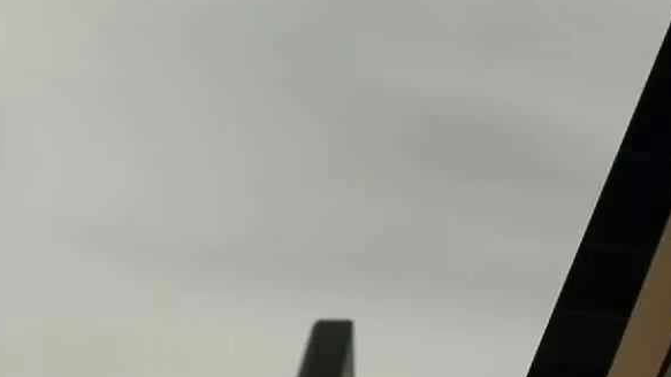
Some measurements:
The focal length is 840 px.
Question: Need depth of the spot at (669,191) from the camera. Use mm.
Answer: 1598 millimetres.

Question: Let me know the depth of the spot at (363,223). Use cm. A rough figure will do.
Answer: 52 centimetres.

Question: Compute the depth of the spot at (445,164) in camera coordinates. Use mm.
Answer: 506 millimetres.

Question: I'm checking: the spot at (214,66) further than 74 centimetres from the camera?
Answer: No.

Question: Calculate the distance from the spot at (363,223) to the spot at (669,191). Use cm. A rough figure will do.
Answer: 125 centimetres.

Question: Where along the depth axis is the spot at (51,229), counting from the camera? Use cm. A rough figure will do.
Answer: 52 centimetres.

